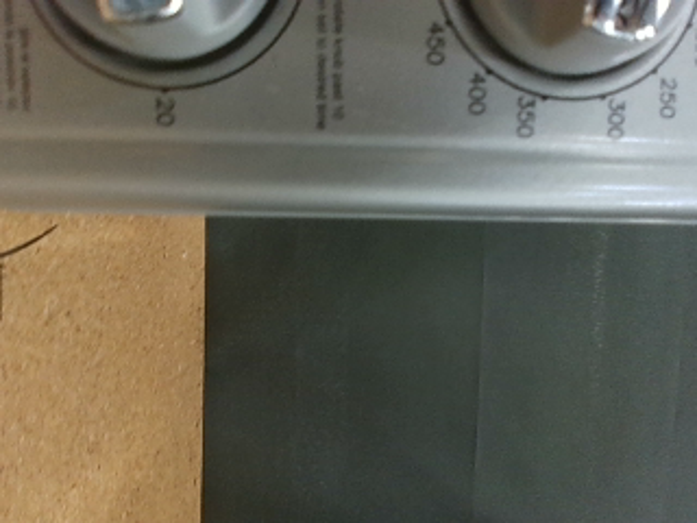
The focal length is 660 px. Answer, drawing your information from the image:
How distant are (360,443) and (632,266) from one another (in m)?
0.21

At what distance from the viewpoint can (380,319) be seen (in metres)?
0.45

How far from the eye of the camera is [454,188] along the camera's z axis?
103mm

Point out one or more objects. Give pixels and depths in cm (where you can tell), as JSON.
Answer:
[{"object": "timer knob", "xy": [144, 14]}, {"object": "panel", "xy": [349, 164], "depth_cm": 10.1}, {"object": "temperature knob", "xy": [593, 18], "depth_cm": 8.5}]

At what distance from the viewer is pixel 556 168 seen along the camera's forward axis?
0.341 feet

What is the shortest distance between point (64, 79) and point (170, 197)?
0.02m

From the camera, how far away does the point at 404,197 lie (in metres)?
0.10

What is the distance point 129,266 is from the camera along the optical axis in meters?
0.35

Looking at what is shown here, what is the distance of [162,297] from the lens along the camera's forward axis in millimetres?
394

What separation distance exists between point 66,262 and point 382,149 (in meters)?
0.23

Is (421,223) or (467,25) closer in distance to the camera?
(467,25)

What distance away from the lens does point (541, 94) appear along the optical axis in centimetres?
10.2

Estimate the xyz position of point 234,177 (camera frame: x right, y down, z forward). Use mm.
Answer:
(-19, -12, 101)

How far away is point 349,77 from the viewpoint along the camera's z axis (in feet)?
0.33

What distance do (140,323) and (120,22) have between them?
11.88 inches

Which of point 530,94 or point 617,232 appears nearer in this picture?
point 530,94

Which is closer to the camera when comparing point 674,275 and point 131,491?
point 131,491

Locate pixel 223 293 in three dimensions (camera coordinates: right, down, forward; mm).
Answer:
(-95, 24, 466)
